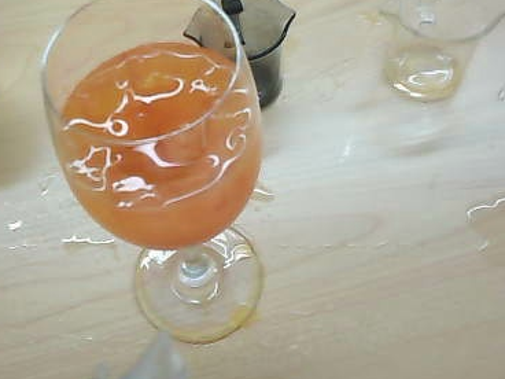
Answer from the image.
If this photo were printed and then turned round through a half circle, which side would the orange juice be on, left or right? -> right
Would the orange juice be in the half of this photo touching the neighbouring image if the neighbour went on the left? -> yes
